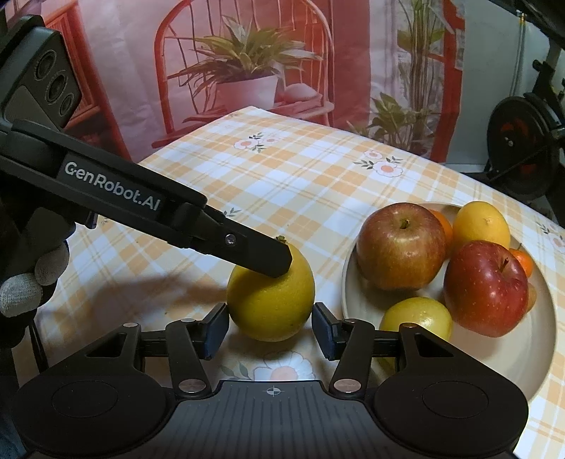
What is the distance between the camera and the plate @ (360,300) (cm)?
17.9cm
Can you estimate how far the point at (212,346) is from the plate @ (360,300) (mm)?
116mm
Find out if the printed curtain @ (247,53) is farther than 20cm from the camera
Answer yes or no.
yes
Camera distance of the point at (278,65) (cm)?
50.0cm
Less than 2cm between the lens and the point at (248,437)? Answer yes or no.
no
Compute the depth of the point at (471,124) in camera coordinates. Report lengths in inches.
37.3in
